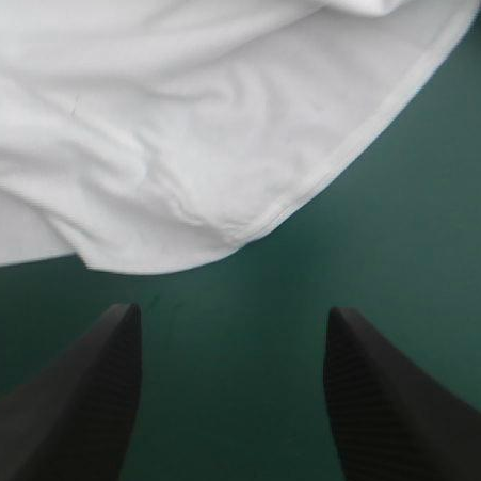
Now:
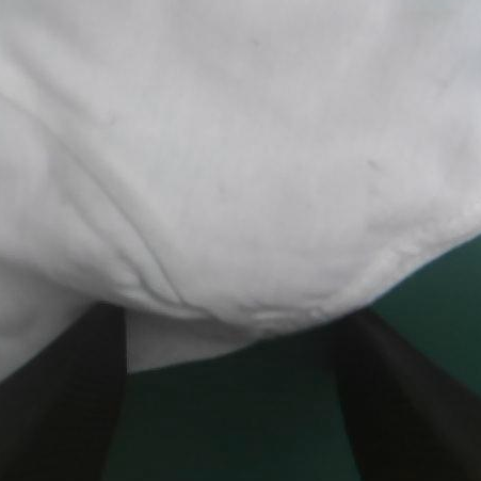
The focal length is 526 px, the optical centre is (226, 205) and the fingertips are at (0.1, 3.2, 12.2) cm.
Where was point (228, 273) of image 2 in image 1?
[212, 204]
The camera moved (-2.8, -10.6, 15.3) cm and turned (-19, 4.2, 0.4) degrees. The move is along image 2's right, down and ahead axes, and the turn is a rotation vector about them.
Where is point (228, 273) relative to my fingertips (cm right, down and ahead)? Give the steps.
In image 1: (212, 204)
Lens distortion: small
Without the rotation = (212, 204) rotated by (19, -4.2, -0.4) degrees = (170, 22)
Shift in y = 22 − 273 = -251 px
Pixels from centre = 22 − 205 = -183 px
Depth = (focal length × move down − pixels from centre × move ahead) / shift = (526 × (-10.6) − (-183) × 15.3) / (-251) = (-5575.6 − (-2799.9)) / (-251) = -2775.7 / (-251) = 11.1 cm
Right of the camera = (x − centre x) × depth / focal length = (228 − 226) × 11.1 / 526 = 0.0 cm
Down from the camera = (y − centre y) × depth / focal length = (273 − 205) × 11.1 / 526 = 1.4 cm
Offset = (right, down, depth) − fingertips = (0.0, 1.4, 11.1) − (0.1, 3.2, 12.2) = (-0.1, -1.8, -1.1) cm
Is that point where the fingertips would close? no
